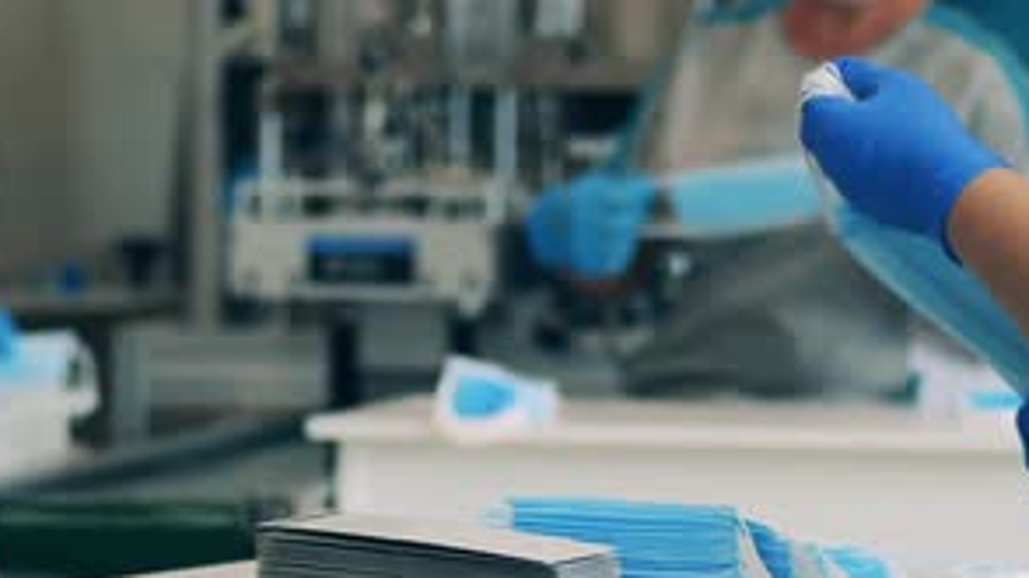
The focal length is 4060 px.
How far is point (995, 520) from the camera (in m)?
4.370
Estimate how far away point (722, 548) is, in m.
3.047
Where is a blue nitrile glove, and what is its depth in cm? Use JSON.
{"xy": [894, 148], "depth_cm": 288.5}
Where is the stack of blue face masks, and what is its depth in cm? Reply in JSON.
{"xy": [687, 555], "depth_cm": 305.7}
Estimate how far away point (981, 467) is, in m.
4.340
